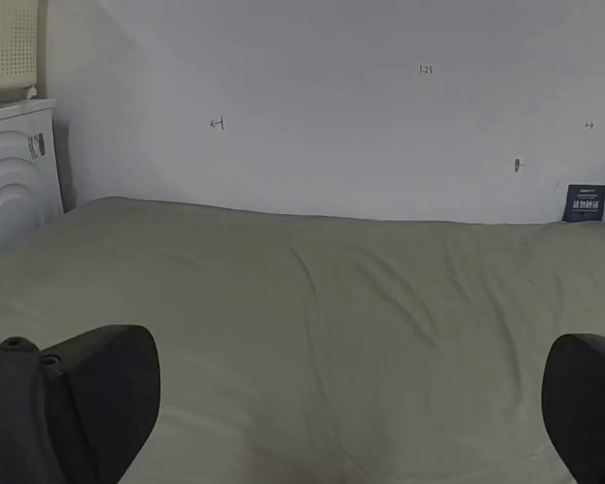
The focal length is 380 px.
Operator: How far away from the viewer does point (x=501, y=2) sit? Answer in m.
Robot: 0.860
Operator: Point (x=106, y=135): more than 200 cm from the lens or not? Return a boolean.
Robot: false
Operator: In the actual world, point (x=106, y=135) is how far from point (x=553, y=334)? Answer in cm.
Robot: 142.5
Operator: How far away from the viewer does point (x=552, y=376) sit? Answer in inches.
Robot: 3.3
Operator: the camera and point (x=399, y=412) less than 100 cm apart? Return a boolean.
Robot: true
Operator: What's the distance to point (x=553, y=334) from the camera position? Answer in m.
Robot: 0.577
